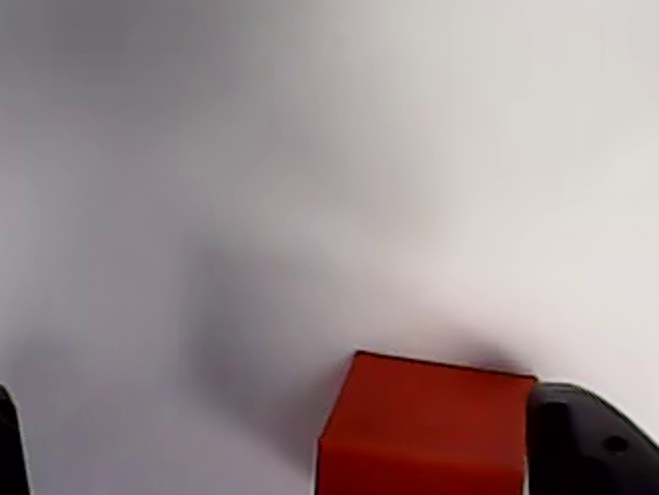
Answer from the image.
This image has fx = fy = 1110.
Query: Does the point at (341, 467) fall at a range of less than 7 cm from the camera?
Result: No.
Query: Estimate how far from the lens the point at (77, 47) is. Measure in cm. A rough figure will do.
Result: About 12 cm.
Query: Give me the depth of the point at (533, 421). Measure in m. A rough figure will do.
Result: About 0.11 m.
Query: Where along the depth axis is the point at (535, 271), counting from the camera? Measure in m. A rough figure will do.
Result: About 0.12 m.
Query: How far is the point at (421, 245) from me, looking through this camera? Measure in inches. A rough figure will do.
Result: About 5 in.
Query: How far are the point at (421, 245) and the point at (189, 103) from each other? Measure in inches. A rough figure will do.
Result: About 1 in.
